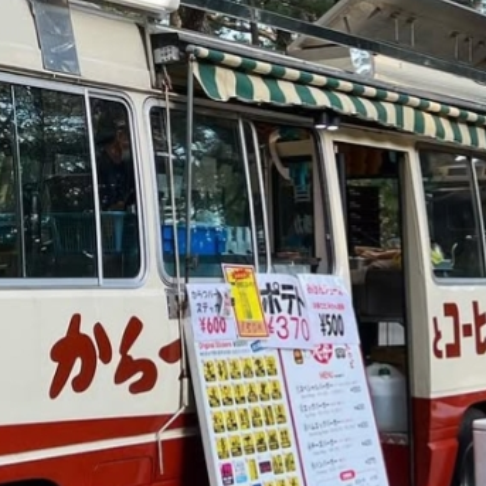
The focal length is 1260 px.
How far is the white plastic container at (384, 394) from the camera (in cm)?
653.1
